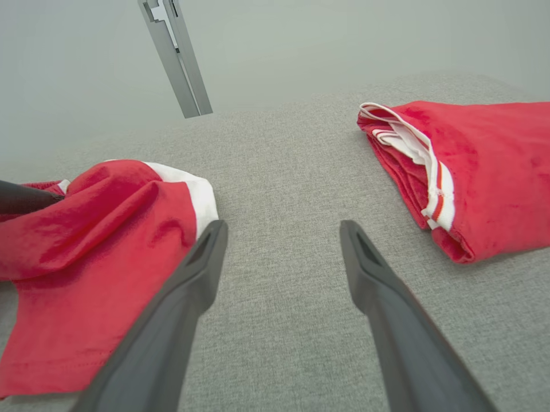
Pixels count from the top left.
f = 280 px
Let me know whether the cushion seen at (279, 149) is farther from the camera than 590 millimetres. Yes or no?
no
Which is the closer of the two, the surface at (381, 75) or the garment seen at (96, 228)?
the garment seen at (96, 228)
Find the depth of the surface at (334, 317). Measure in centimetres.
16.3 centimetres
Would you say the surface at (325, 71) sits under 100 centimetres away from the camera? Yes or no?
yes
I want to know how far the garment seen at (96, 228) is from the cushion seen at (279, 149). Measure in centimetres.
18.0 centimetres
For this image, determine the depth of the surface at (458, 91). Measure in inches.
13.9 inches
